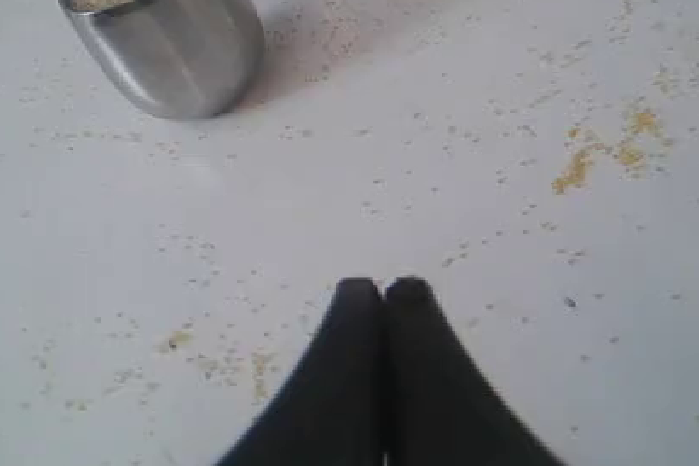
Measured at the fingertips, my distance to the small rounded steel cup at <161, 26> is 25.1 centimetres.
